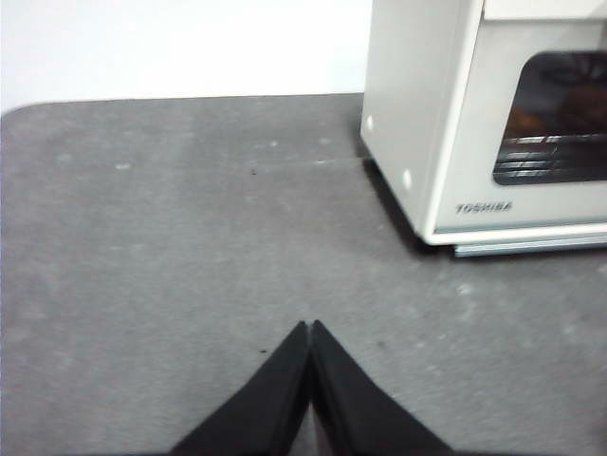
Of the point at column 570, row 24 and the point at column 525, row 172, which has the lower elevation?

The point at column 525, row 172

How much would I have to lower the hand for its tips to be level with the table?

Around 118 millimeters

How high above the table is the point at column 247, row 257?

Around 0 millimeters

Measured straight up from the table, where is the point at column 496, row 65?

Around 153 millimeters

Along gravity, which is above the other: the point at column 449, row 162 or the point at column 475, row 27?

The point at column 475, row 27

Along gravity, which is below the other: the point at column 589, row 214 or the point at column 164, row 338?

The point at column 164, row 338

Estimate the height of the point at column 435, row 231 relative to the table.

Around 37 millimeters

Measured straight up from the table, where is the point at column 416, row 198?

Around 53 millimeters

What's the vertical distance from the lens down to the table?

Around 210 millimeters

